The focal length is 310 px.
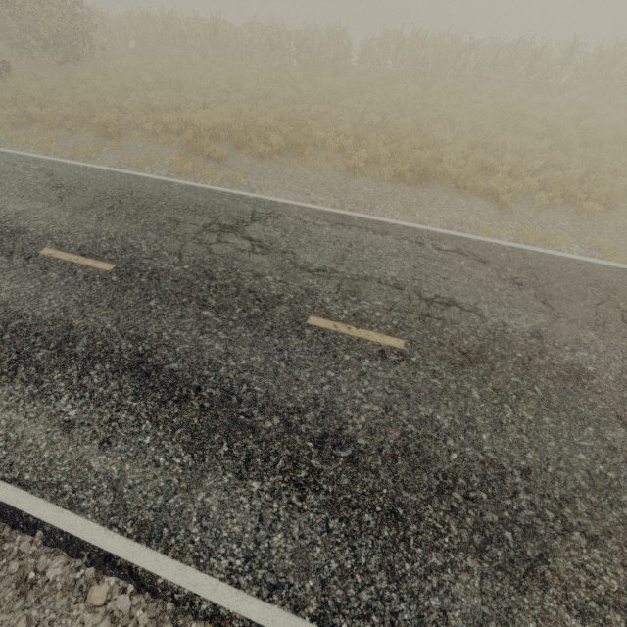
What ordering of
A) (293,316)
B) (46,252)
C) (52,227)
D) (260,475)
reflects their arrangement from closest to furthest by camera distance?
1. (260,475)
2. (293,316)
3. (46,252)
4. (52,227)

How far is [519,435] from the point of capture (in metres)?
4.18

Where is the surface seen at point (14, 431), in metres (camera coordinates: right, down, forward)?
(-4.04, 1.59, 4.23)

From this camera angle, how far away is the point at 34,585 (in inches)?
133

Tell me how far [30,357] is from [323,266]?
512 cm

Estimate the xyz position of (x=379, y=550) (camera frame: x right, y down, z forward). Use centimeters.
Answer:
(73, 259, 344)

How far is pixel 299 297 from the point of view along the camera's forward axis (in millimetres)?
5750

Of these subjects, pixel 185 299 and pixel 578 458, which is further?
pixel 185 299

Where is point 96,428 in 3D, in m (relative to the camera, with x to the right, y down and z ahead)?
(-2.94, 1.56, 4.25)

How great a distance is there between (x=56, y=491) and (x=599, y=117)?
718 inches

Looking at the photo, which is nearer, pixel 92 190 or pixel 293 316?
pixel 293 316

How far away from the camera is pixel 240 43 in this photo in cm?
1661

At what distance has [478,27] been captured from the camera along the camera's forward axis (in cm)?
2770

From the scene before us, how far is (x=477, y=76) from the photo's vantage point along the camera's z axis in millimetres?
14992

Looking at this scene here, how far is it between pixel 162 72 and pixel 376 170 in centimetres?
1395

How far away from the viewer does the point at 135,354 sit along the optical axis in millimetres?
4957

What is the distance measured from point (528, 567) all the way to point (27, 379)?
692cm

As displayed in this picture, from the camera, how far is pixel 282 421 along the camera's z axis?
430 centimetres

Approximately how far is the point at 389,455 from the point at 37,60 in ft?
84.1

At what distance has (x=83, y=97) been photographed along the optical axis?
12.6 metres

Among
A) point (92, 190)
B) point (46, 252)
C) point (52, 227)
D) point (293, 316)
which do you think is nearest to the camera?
point (293, 316)

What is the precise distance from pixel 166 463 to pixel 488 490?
13.1 ft

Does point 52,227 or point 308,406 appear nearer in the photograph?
point 308,406
